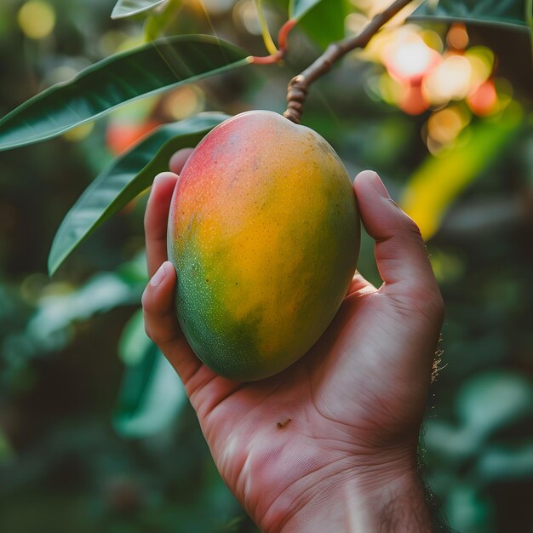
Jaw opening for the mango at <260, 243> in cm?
8.2 centimetres
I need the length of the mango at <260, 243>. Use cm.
11.5 centimetres
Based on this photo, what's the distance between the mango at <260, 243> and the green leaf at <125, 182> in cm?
9.7 centimetres
